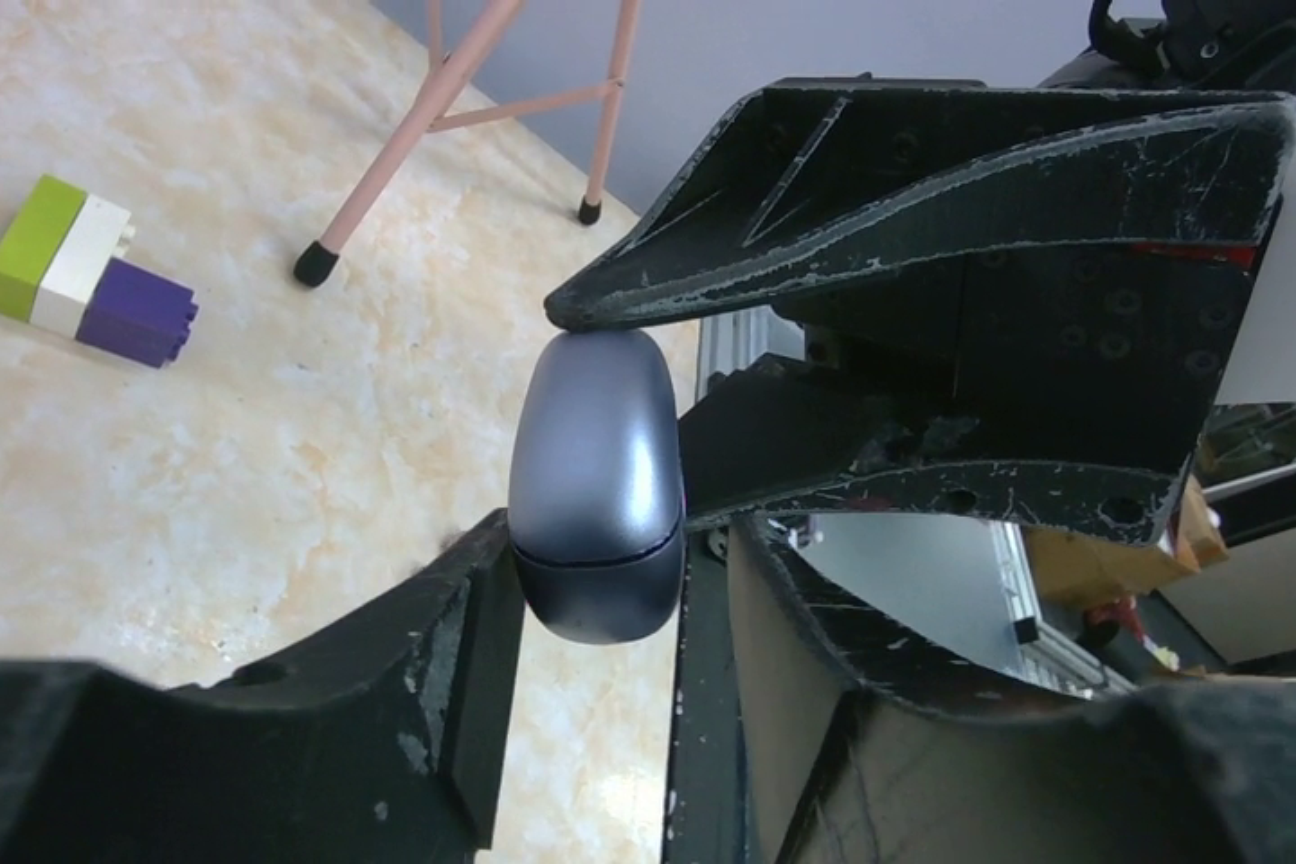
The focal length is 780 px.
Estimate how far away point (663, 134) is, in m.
0.794
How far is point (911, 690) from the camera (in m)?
0.068
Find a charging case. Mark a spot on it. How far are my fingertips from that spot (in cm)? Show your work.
Where the fingertips would meet: at (620, 533), depth ≈ 14.9 cm
Charging case: at (598, 488), depth ≈ 11.4 cm
Ahead = object depth - fingertip depth = 11.4 - 14.9 = -3.5 cm
Right of the fingertips ≈ -0.3 cm
Down from the fingertips ≈ -1.1 cm
Straight-line distance = sqrt(ahead^2 + right^2 + down^2) = sqrt((-3.5)^2 + (-0.3)^2 + (-1.1)^2) = 3.7 cm
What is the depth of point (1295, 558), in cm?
321.6
